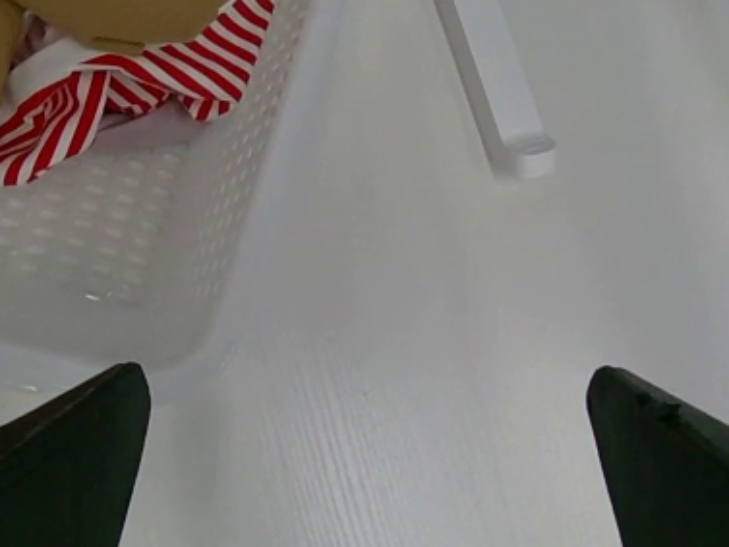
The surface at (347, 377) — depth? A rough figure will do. Approximately 40 cm
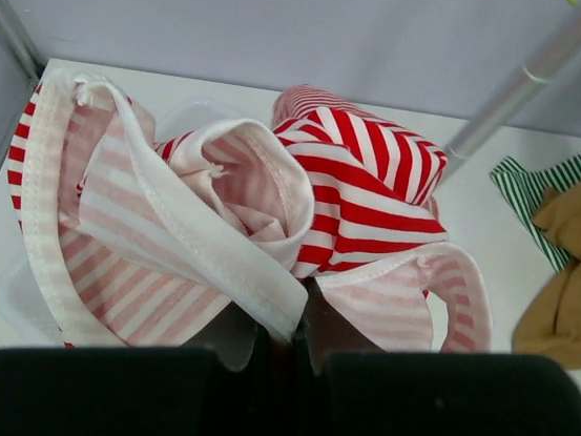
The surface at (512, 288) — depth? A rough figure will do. Approximately 59 cm
